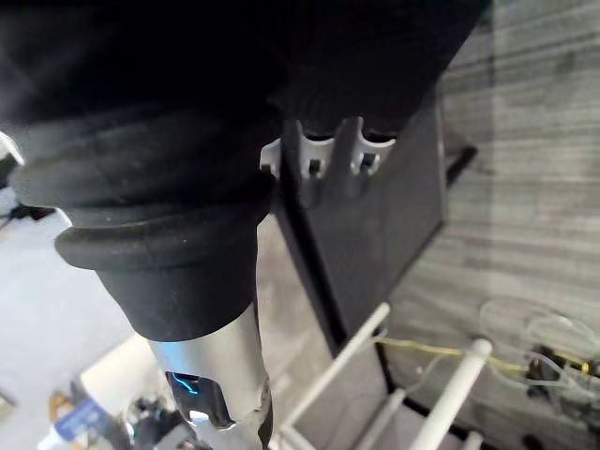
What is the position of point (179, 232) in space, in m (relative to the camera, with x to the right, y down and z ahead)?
(-0.026, -0.001, 0.064)

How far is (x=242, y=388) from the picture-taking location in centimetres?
10.2

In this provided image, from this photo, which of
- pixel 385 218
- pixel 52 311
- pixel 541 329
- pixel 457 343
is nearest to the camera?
pixel 385 218

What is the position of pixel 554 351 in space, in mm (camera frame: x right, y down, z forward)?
(787, 341, 853)

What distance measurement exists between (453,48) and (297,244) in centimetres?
25.8

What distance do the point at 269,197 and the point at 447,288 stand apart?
106.7cm

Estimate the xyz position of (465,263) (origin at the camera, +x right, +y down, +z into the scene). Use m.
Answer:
(0.534, 0.080, 0.891)

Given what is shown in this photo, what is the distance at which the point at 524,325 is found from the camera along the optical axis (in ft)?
2.870

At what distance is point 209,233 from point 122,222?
1.9 cm

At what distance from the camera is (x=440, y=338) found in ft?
3.818

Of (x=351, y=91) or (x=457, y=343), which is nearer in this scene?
(x=351, y=91)

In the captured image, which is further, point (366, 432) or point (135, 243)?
point (366, 432)

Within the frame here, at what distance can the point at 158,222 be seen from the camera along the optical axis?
0.207 ft

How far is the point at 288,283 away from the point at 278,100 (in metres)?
0.273

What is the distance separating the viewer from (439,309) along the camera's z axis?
1.067m

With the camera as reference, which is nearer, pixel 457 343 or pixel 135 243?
pixel 135 243

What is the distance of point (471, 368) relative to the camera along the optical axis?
0.948 m

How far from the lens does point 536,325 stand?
85.0cm

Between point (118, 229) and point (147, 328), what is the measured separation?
3.2 centimetres

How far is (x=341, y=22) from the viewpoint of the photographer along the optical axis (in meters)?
0.057

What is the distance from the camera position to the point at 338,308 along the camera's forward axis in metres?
0.394

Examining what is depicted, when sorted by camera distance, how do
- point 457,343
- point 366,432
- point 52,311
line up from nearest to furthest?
point 52,311 < point 457,343 < point 366,432

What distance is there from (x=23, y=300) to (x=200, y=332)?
26.34 inches
